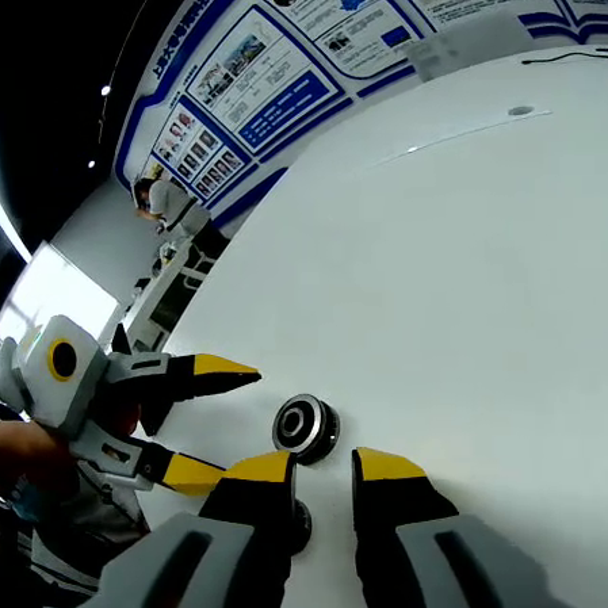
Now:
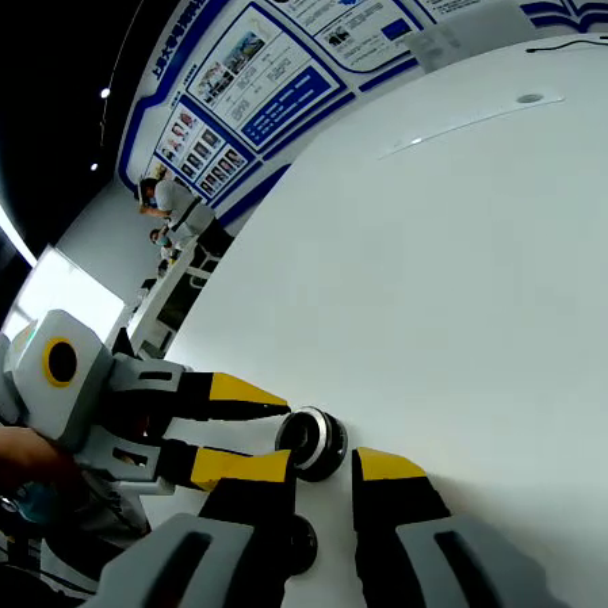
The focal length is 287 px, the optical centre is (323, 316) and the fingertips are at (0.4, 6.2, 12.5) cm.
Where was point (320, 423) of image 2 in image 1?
[315, 409]
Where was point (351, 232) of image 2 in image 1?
[345, 237]
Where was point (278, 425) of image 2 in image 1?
[272, 417]
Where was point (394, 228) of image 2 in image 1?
[386, 234]
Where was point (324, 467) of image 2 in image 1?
[317, 450]
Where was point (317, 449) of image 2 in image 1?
[312, 434]
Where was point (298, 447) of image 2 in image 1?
[293, 432]
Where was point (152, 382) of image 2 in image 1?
[144, 370]
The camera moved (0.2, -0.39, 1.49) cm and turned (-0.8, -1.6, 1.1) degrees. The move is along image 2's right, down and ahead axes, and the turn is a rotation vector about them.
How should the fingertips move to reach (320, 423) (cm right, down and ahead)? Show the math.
Same point in image 1: (315, 409)
Lens distortion: small
Corrected for the turn = (315, 409) rotated by (0.8, 1.6, -1.1) degrees = (325, 405)
Disparity in y = 405 − 423 = -18 px
Pixels from centre = 405 − 316 = 89 px
Depth = (focal length × move down − pixels from centre × move ahead) / disparity = (287 × (-0.39) − 89 × 1.49) / (-18) = (-111.93 − 132.61) / (-18) = -244.54 / (-18) = 13.6 cm
Right of the camera ≈ -0.2 cm
Down from the camera ≈ 5.3 cm
Offset = (right, down, depth) − fingertips = (-0.2, 5.3, 13.6) − (0.4, 6.2, 12.5) = (-0.6, -0.9, 1.1) cm
Would the fingertips close on that exact spot? maybe
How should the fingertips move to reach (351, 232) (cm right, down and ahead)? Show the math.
Same point in image 1: (345, 237)
Lens distortion: small
Corrected for the turn = (345, 237) rotated by (0.8, 1.6, -1.1) degrees = (352, 232)
Disparity in x = 352 − 351 = 1 px, too small to triangulate
Depth ≈ 29.3 cm
Right of the camera ≈ 2.9 cm
Down from the camera ≈ -8.9 cm
Offset = (right, down, depth) − fingertips = (2.9, -8.9, 29.3) − (0.4, 6.2, 12.5) = (2.5, -15.1, 16.8) cm
Would the fingertips close on that exact spot? no
